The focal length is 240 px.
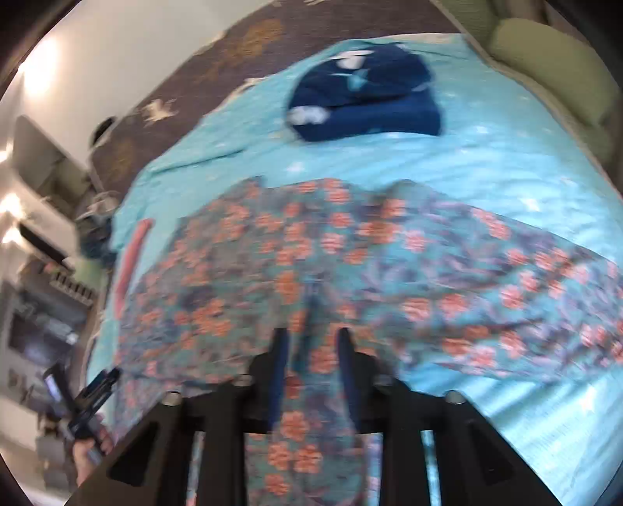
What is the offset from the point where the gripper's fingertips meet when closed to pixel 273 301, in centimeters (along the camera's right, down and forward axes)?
(-3.2, -1.4, 5.2)

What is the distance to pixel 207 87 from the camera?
27.27 inches

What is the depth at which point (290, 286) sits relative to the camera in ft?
0.592

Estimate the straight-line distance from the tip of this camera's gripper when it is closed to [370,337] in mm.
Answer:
33

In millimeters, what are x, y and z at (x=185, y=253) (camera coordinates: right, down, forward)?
(-164, -25, 277)

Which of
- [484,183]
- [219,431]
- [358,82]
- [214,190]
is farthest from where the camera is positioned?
[214,190]

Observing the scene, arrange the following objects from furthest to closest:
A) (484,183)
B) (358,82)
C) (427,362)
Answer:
(358,82) → (484,183) → (427,362)

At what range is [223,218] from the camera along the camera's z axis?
259mm

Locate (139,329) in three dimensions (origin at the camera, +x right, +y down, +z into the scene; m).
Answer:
(-0.243, 0.079, 0.265)

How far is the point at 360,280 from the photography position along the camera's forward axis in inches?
6.24

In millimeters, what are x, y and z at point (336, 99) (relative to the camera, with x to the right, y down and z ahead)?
(27, -203, 227)

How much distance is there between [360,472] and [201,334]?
0.174 m

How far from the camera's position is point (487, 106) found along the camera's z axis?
0.763 ft

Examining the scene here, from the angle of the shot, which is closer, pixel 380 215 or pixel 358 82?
pixel 380 215

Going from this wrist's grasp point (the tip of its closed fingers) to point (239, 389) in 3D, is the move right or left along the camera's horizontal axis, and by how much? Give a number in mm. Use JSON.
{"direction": "left", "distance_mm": 26}

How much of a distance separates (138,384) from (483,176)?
1.436ft

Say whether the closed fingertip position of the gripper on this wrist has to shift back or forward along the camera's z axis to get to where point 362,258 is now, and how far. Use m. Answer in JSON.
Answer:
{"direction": "forward", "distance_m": 0.035}

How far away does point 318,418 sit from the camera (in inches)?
4.89

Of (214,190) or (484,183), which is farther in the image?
(214,190)

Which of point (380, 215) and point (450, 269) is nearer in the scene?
point (450, 269)

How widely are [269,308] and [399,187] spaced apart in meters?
0.140

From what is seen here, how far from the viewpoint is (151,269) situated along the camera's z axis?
329 mm

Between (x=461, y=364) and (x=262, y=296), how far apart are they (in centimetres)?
15.0

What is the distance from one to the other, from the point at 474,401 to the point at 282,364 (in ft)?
0.334

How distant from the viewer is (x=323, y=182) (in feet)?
0.714

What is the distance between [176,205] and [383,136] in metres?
0.406

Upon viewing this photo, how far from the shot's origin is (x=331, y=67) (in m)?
0.200
